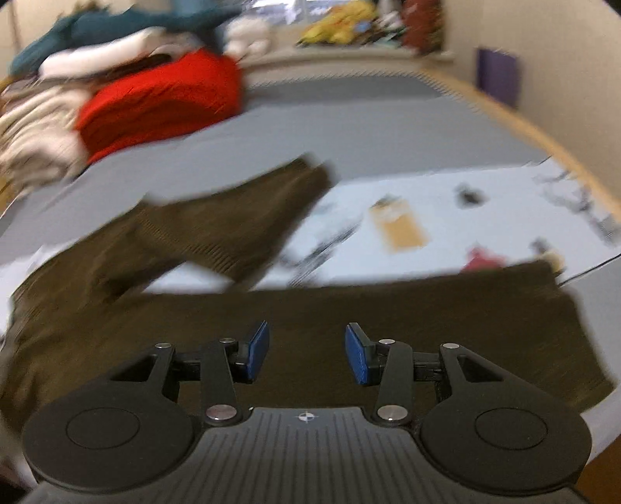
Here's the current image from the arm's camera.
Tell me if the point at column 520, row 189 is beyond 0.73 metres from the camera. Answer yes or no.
No.

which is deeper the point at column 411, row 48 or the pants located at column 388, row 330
point at column 411, row 48

